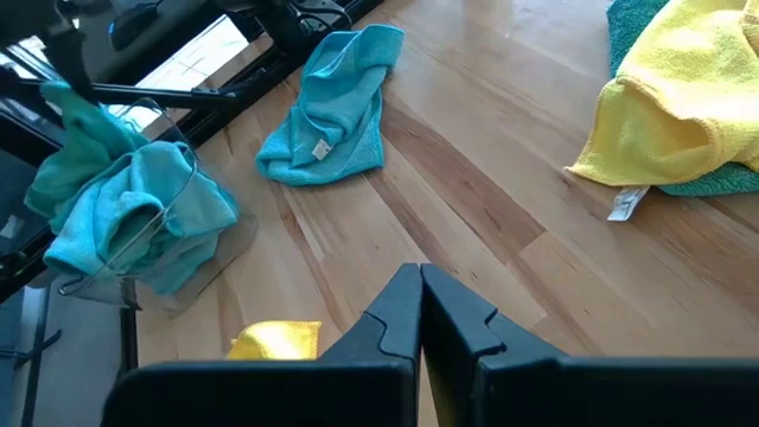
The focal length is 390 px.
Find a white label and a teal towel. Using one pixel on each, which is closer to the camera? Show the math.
White label: at (631, 195), depth ≈ 27.8 cm
Teal towel: at (101, 212), depth ≈ 36.7 cm
Depths: 27.8 < 36.7
Closer to the camera: white label
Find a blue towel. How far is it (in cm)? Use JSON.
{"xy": [323, 146], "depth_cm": 43.7}
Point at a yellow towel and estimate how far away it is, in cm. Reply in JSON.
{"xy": [676, 126], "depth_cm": 24.8}
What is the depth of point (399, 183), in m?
0.387
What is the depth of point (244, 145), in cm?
54.2
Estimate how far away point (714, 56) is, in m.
0.272
